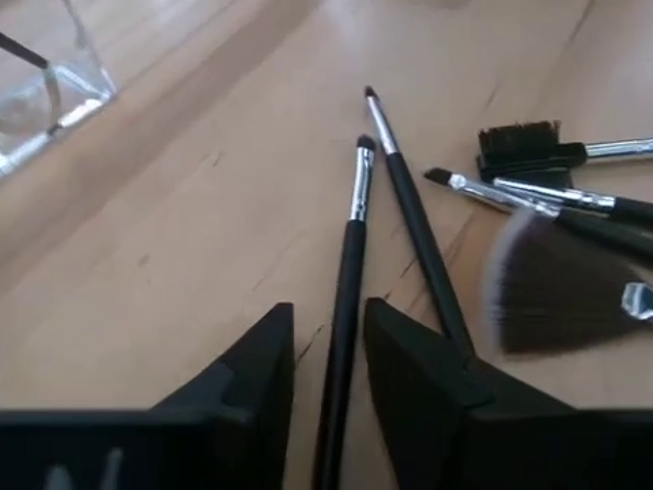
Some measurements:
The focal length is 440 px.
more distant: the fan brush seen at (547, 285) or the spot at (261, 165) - the spot at (261, 165)
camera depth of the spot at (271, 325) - 8.9 centimeters
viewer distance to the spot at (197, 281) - 11.1 centimeters
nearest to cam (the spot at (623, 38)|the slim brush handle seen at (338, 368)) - the slim brush handle seen at (338, 368)
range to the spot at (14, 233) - 11.9 centimeters
